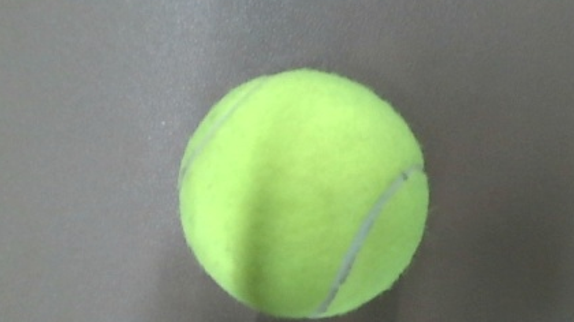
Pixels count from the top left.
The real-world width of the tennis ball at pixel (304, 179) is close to 6.4 centimeters.
